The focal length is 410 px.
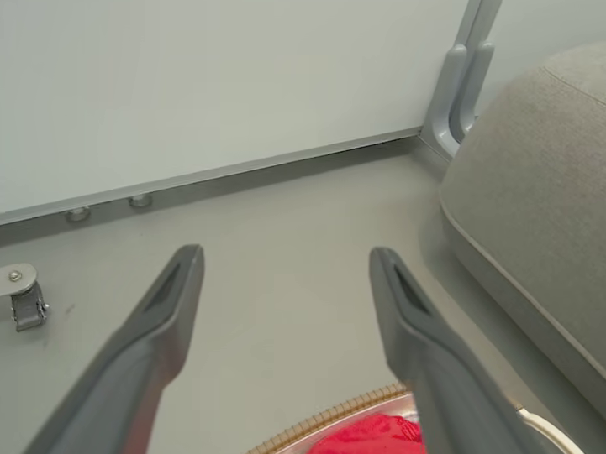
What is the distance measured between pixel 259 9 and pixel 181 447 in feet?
1.754

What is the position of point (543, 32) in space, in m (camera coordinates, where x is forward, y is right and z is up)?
(0.796, 0.452, 0.367)

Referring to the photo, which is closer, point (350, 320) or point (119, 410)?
point (119, 410)

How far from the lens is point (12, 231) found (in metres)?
0.615

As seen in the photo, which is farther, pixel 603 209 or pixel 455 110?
pixel 455 110

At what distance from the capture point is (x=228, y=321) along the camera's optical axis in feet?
1.809

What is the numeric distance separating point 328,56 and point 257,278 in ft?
1.137

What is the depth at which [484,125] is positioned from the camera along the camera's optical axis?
0.512 m

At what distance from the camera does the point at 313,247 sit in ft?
2.181

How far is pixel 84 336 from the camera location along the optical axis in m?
0.510

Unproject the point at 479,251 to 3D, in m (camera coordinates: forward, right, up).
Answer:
(0.538, 0.225, -0.031)

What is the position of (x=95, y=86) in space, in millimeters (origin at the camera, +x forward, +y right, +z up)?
(488, -255, 173)

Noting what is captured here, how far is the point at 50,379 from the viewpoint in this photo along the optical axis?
0.466 meters

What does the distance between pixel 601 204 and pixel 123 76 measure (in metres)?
0.539

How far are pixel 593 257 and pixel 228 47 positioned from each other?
0.481 m

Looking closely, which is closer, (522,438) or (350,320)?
(522,438)

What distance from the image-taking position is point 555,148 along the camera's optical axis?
1.412ft

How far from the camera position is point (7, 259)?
579mm

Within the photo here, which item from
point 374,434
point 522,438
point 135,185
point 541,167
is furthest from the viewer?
point 135,185

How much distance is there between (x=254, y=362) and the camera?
514mm

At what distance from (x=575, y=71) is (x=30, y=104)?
609 mm

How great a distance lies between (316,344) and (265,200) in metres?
0.289

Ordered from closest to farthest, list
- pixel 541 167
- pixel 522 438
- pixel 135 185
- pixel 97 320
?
pixel 522 438, pixel 541 167, pixel 97 320, pixel 135 185
